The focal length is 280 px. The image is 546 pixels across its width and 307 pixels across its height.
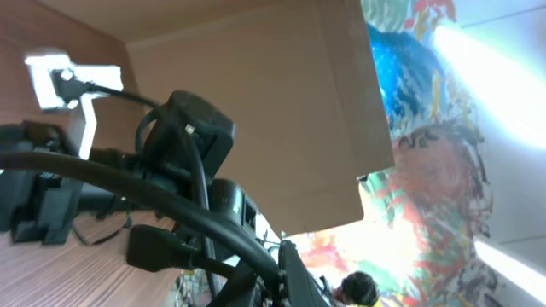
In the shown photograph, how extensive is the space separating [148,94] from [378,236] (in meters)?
2.23

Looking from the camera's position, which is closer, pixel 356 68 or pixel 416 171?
pixel 356 68

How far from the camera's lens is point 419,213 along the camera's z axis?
2397mm

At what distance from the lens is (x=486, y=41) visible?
2.09m

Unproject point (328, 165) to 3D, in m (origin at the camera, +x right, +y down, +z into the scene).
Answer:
(0.191, 0.037, 0.959)

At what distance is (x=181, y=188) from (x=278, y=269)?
215mm

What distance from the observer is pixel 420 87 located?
2.32 meters

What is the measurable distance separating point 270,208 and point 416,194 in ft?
6.22

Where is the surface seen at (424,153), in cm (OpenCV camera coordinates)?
(129.3, -0.3, 236.0)

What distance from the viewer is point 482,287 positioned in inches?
94.05

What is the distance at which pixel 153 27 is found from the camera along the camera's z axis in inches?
33.68

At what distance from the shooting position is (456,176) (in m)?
2.34

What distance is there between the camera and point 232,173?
3.160 feet

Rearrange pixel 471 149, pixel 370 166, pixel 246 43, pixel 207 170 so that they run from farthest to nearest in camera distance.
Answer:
pixel 471 149 > pixel 370 166 > pixel 246 43 > pixel 207 170

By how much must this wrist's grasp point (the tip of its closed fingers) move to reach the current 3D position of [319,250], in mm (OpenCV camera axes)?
(415, 833, 2397)

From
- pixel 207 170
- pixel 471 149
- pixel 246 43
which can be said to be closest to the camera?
pixel 207 170

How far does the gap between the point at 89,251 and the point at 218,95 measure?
57.2cm

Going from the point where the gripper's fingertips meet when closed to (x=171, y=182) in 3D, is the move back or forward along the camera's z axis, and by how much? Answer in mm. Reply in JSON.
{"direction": "forward", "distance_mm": 166}

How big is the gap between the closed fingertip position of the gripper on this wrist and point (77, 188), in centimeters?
17.2

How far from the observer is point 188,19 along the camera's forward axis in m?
0.86

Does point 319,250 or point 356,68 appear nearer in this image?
point 356,68

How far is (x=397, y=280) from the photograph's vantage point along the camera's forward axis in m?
2.46

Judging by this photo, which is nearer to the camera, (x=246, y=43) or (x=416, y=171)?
(x=246, y=43)

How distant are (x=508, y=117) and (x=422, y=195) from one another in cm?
91.6

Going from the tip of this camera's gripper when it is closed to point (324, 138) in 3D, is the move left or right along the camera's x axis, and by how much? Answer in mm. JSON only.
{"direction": "right", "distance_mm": 175}

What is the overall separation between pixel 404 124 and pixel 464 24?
2.874ft

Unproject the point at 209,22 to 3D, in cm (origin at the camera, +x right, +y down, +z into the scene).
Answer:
(-20.9, -42.9, 89.7)
